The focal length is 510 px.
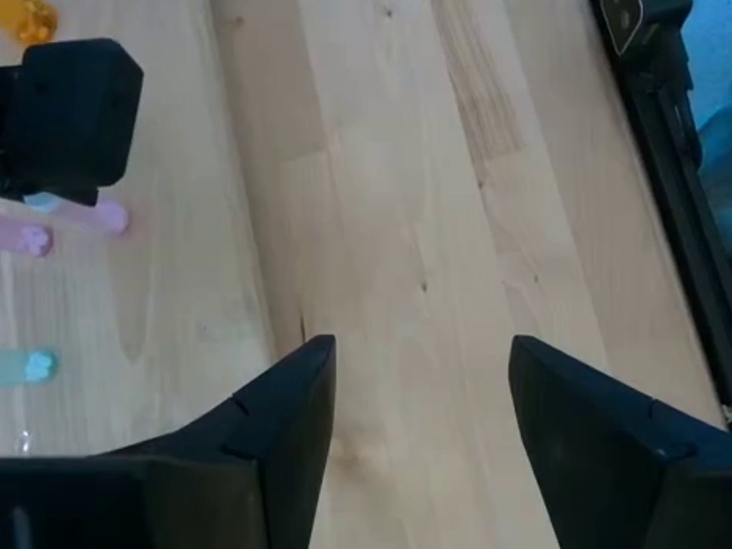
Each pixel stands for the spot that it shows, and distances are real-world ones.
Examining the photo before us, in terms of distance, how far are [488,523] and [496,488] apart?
2.1 centimetres

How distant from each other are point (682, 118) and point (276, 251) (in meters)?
0.269

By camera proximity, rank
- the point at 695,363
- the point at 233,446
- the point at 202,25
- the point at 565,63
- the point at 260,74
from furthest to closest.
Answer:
1. the point at 260,74
2. the point at 202,25
3. the point at 565,63
4. the point at 695,363
5. the point at 233,446

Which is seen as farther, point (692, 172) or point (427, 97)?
point (427, 97)

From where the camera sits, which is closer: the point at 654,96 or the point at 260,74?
the point at 654,96

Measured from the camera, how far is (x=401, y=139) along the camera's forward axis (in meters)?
0.346

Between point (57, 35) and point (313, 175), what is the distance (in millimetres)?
229

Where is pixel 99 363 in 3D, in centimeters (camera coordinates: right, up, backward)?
(-17.6, -5.9, -33.5)

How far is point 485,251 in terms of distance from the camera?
321mm

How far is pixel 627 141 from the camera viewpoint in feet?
1.012

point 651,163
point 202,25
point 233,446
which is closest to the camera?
point 233,446

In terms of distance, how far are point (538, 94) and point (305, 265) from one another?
19.1cm

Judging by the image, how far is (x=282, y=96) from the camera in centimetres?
37.7

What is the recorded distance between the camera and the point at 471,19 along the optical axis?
0.346 m

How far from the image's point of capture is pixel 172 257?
33.0 centimetres

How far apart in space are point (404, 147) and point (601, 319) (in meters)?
0.167

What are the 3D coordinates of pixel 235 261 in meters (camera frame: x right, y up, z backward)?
(-0.081, 0.008, -0.317)

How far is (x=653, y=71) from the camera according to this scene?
0.976ft

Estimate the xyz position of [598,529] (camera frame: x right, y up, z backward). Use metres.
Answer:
(0.033, -0.037, -0.072)

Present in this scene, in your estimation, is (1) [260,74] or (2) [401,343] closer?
(2) [401,343]

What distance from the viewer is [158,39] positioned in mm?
359

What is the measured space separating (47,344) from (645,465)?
38.4cm

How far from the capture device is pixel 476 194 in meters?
0.327
